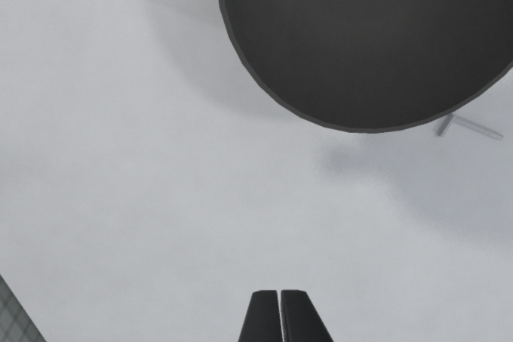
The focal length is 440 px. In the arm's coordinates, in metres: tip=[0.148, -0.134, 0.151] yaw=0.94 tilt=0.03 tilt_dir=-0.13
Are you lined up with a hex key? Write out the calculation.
Hex key: at (468, 125)
Going straight down, the gripper lands at: (250, 81)
Gap right in the image ~ 0.157 m
Gap up in the image ~ -0.034 m
Image right, in the arm's axes = (cos(yaw), sin(yaw)) = (cos(0.94), sin(0.94)) = (0.590, 0.808)
Image up, in the arm's axes = (-sin(yaw), cos(yaw)) = (-0.808, 0.590)
Move = gap right * image right + gap up * image up = 0.157 * (0.590, 0.808) + (-0.034) * (-0.808, 0.590) = (0.120, 0.107) m
New position = tip + move = (0.148, -0.134) + (0.120, 0.107) = (0.268, -0.027) m
Distance to move = sqrt(0.120**2 + 0.107**2) = 0.161 m
Lined up (within 0.02 m)? 0.161 >= 0.02, so no
